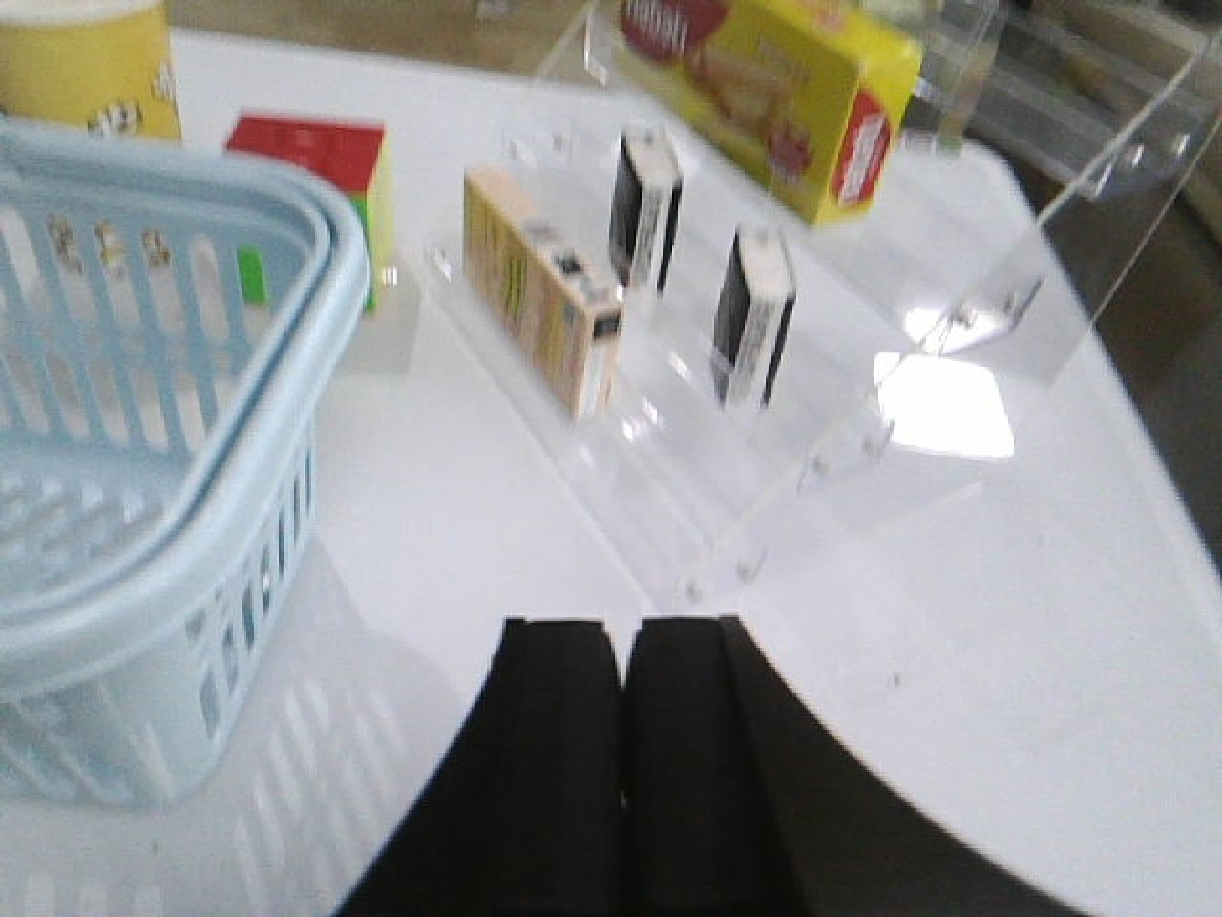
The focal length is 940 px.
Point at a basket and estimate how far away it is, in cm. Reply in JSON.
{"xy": [184, 287], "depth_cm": 39.1}
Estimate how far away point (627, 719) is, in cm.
9.5
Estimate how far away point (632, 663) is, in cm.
10.3
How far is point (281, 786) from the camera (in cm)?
38.4
